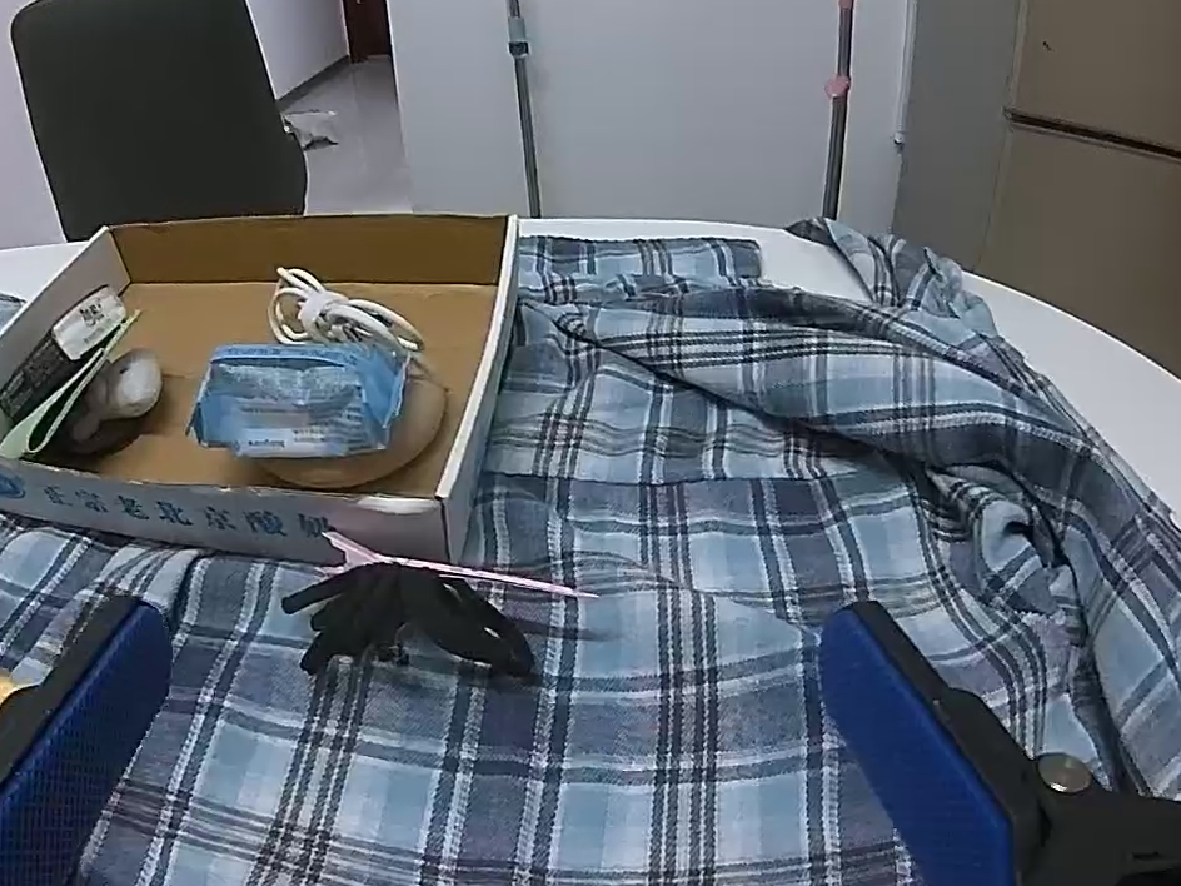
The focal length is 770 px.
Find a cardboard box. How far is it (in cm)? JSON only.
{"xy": [197, 283], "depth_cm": 41.7}
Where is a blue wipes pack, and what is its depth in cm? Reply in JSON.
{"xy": [308, 401], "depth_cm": 26.6}
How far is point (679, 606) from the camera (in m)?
0.22
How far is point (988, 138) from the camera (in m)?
0.80
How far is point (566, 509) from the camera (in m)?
0.28
